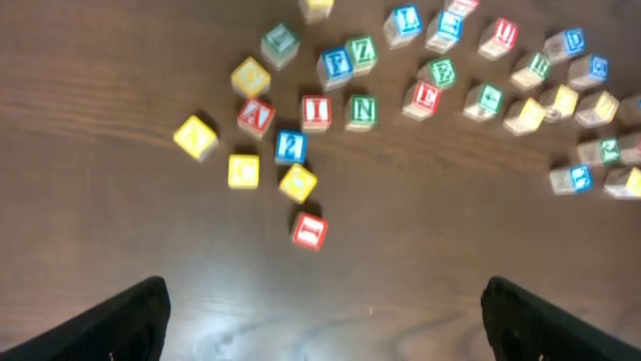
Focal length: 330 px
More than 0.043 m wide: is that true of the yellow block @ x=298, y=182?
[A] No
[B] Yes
[A] No
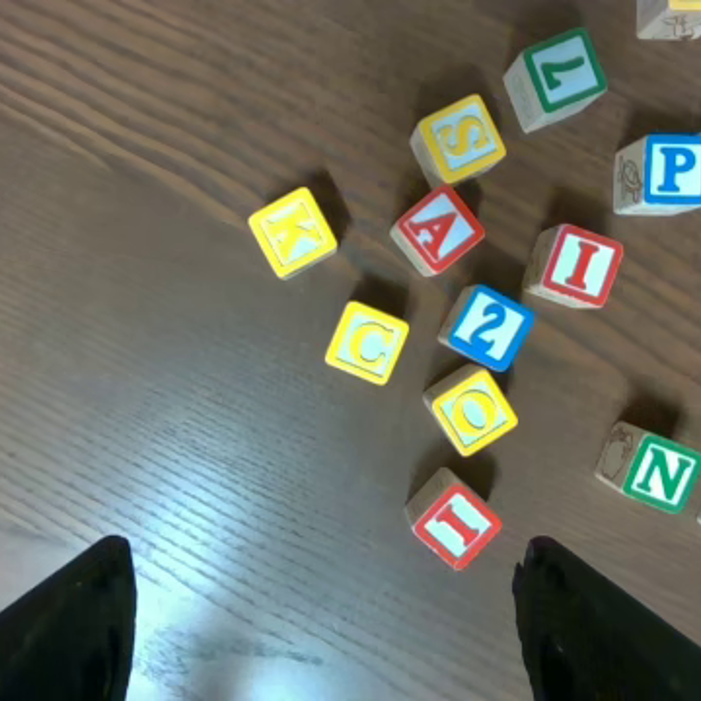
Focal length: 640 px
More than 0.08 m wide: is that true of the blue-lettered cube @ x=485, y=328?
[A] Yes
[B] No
[B] No
